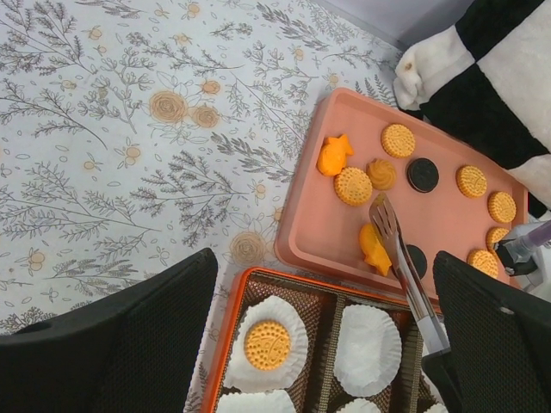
Prompt: Taking the pink tray at column 444, row 219 as the fixed target, in which direction, right or left, must the liner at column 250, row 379 travel within the frame?
Response: right

Prompt: Which way does the orange cookie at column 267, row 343 have to go in the picture to reach the pink tray at column 444, row 219? Up or down?
Response: up

Prompt: Is the orange cookie small enough across to fit between gripper fingers set to 10 centimetres?
Response: yep

Prompt: Horizontal position check: is the orange cookie right or left of the pink tray at column 444, row 219 in the image?
Response: left

